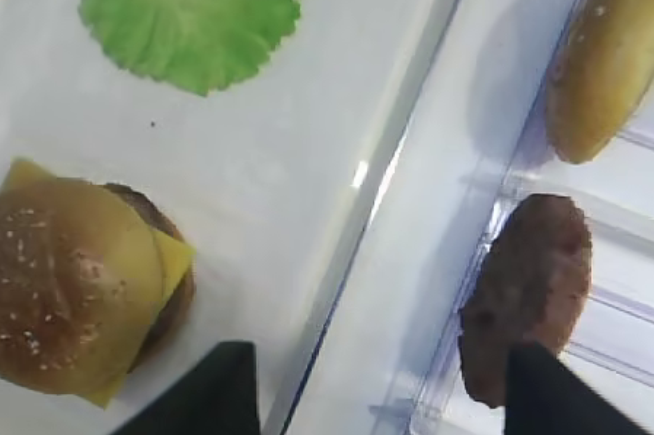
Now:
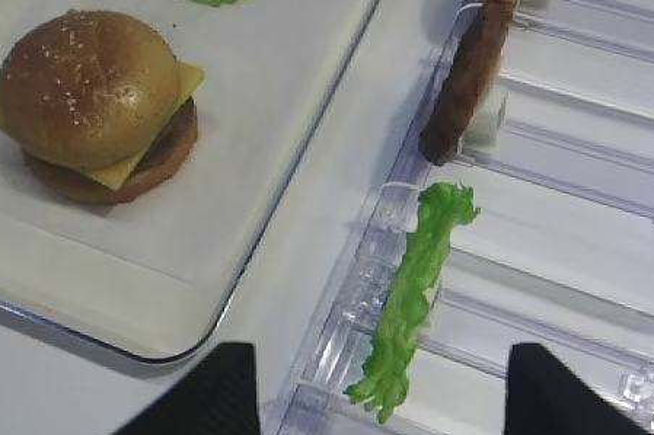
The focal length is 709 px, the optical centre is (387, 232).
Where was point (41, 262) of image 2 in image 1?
out of view
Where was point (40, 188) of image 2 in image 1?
hidden
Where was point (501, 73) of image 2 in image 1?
hidden
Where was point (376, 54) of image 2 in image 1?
[408, 169]
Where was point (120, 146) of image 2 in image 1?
[100, 375]
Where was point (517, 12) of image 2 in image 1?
hidden
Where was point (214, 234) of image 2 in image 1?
hidden
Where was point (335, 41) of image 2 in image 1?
[356, 150]
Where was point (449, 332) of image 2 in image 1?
out of view
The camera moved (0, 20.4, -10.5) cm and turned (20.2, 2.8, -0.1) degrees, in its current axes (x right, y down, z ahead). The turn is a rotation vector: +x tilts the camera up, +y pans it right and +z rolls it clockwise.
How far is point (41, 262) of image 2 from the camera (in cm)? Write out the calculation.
In image 1: out of view, so can't triangulate
Depth by eye ≈ 39.6 cm
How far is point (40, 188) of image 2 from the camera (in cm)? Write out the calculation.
In image 1: hidden, so can't triangulate
Depth by eye ≈ 41.5 cm
